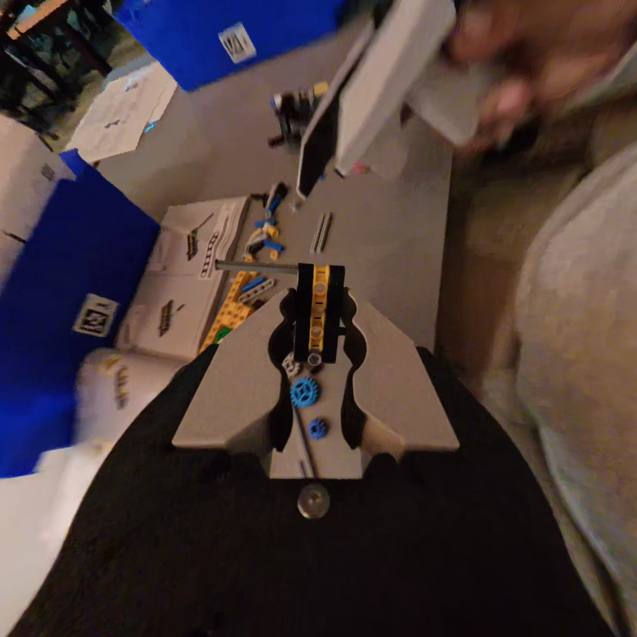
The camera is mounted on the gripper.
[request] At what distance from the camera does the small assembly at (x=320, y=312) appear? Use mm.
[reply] 139 millimeters
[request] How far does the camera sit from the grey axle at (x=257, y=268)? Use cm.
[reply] 14.3 centimeters
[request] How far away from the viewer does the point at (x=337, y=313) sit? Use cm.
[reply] 13.9 centimeters
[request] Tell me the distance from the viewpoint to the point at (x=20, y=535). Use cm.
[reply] 27.1 centimeters
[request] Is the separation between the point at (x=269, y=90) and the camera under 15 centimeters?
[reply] no
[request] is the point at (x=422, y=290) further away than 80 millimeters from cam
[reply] yes
